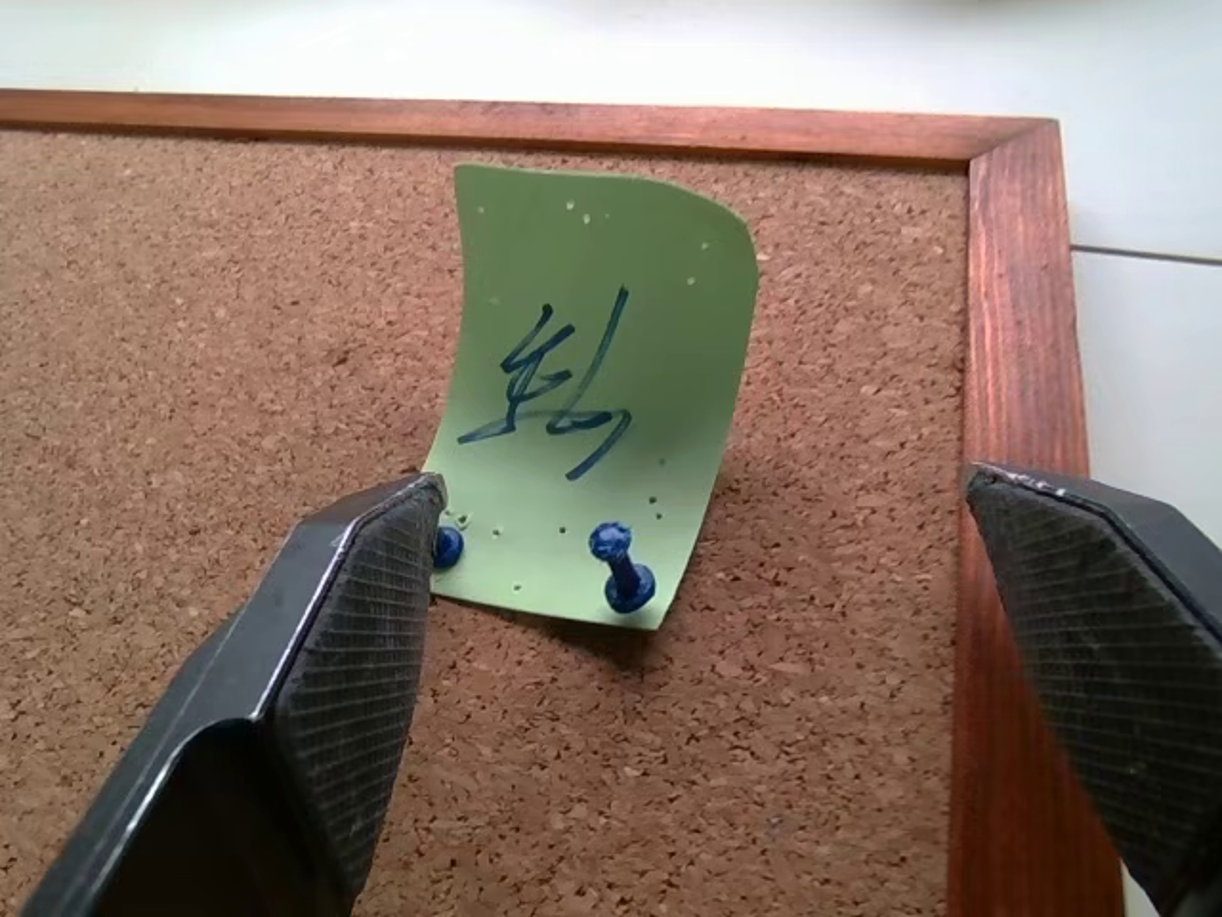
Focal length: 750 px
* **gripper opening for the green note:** 5.3 centimeters
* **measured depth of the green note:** 13.1 centimeters
